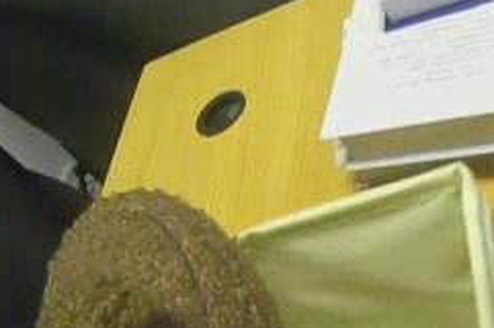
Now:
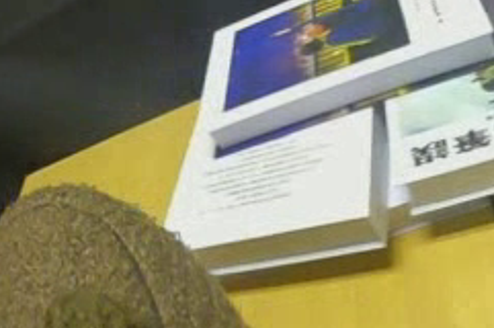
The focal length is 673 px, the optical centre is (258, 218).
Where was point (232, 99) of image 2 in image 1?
out of view
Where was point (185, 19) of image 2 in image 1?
out of view
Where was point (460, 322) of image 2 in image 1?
out of view
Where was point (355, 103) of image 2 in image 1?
out of view
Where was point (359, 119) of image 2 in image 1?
out of view
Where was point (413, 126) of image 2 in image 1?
out of view
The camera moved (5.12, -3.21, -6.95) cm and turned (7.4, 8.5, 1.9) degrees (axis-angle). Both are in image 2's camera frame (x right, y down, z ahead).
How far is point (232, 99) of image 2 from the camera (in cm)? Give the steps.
Same point in image 1: out of view, so can't triangulate
Depth by eye ≈ 51.7 cm
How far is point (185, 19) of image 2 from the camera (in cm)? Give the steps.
Same point in image 1: out of view, so can't triangulate
Depth by eye ≈ 74.8 cm
